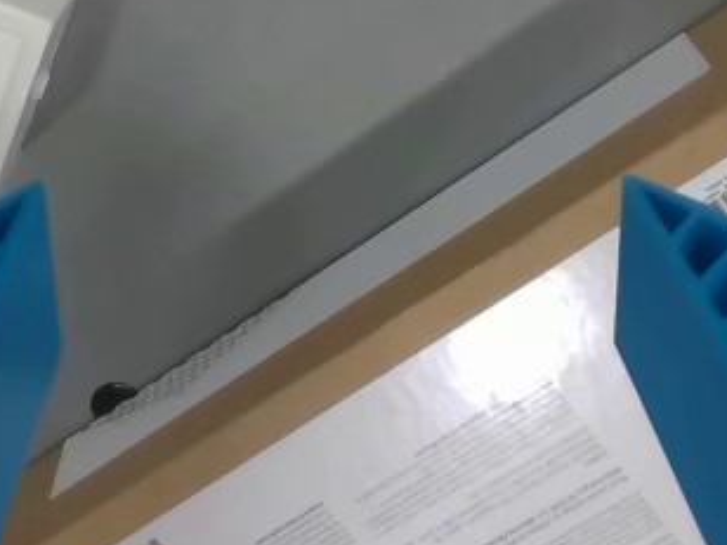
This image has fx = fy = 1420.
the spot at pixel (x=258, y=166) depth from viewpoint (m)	0.455
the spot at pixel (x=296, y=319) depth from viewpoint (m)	0.453
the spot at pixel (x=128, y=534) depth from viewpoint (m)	0.446
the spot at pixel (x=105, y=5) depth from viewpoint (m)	0.428
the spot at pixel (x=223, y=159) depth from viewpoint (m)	0.453
